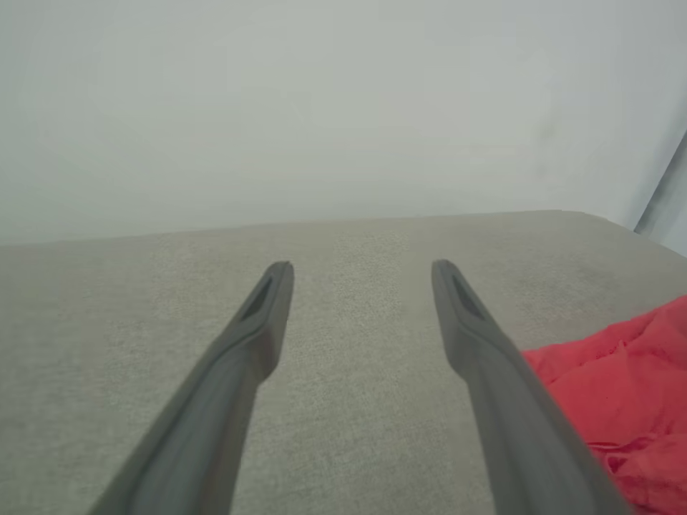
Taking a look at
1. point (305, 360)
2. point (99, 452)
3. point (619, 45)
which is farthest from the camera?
point (619, 45)

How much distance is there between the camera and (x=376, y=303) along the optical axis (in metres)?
0.313

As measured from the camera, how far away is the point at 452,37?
1.882 ft

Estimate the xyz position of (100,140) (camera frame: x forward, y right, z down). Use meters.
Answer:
(0.515, -0.342, -0.166)

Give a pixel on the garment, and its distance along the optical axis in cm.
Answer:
(643, 400), 20.3 cm

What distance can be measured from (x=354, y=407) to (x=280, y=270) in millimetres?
156

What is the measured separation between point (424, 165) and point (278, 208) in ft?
0.971

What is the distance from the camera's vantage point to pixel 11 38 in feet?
1.410

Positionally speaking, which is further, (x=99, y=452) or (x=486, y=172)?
(x=486, y=172)

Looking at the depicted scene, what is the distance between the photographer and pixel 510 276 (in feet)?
1.206

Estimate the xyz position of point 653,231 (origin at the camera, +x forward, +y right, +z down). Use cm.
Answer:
(99.1, 96.7, -8.0)

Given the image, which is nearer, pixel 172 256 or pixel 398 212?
pixel 172 256

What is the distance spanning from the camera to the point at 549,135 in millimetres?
742

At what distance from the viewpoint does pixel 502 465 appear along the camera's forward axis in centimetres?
5.9

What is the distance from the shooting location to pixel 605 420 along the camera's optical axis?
0.202 meters

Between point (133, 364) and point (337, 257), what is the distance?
7.96 inches

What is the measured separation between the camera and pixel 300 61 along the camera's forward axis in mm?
531
